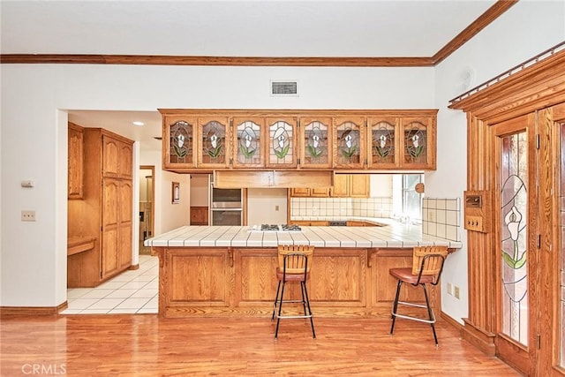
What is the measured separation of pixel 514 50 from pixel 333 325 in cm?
279

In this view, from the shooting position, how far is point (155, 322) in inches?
130

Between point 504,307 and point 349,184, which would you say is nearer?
point 504,307

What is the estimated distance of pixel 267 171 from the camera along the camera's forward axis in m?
3.78

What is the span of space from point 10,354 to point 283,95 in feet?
11.2

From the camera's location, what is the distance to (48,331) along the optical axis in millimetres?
3100

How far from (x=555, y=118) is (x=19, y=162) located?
475 centimetres

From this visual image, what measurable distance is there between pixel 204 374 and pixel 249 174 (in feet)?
6.83

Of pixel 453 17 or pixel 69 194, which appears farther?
pixel 69 194

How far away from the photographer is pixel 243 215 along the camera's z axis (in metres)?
7.07

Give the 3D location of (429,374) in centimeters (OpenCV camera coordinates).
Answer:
(107, 136, 239)

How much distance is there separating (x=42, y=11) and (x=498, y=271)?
4.24 meters

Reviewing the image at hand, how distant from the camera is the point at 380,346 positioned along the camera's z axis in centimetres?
282

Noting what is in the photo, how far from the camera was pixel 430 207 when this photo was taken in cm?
364

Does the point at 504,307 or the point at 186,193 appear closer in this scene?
the point at 504,307

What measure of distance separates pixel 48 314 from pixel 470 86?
15.7ft

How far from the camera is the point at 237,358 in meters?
2.60

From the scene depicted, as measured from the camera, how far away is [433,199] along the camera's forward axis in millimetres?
3590

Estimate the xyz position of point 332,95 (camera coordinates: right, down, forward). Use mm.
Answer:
(555, -1031, 3637)

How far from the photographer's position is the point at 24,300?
11.4 feet

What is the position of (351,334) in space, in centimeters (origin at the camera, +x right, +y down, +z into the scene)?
(64, 135, 304)

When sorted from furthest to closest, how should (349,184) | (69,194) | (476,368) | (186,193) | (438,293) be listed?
(186,193)
(349,184)
(69,194)
(438,293)
(476,368)

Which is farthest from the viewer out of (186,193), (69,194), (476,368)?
(186,193)
